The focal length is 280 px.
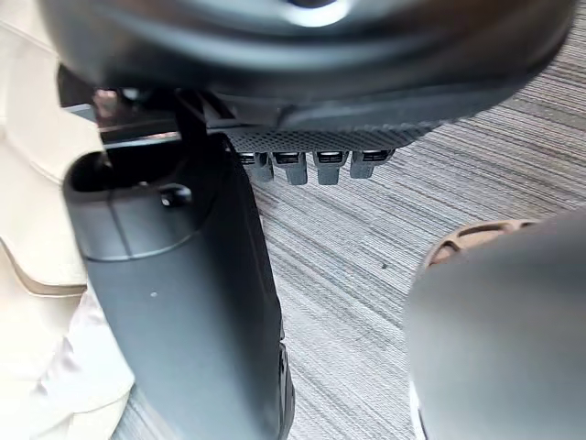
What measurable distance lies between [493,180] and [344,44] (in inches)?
22.59

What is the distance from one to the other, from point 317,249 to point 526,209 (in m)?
0.391

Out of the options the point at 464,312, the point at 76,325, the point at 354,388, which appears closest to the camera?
the point at 464,312

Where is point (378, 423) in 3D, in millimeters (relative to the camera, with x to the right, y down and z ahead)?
(160, 396, 549)

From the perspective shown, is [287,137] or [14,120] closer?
[287,137]

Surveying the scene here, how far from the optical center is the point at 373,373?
1.838ft

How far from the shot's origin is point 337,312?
1.968ft

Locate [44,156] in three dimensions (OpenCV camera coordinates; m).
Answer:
(-0.420, -0.113, 0.451)

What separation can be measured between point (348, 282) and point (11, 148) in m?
0.675

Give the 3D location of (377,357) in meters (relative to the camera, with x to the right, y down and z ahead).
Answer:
(0.160, 0.270, 0.558)

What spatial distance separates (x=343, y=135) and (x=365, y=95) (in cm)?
2.1

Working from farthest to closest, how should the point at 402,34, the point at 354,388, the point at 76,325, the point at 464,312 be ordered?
the point at 354,388 → the point at 76,325 → the point at 464,312 → the point at 402,34

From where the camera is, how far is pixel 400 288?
0.548 m

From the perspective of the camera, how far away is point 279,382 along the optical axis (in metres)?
0.069

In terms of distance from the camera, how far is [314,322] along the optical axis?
24.43 inches

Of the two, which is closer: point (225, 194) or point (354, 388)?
point (225, 194)

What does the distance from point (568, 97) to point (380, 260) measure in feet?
1.391

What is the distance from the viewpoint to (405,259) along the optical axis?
0.548 meters

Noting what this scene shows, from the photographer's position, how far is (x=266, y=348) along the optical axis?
0.060m

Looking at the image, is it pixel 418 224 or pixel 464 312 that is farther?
pixel 418 224

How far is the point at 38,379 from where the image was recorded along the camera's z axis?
1.875 ft

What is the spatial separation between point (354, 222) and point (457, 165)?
0.725 ft

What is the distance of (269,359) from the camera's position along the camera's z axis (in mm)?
61
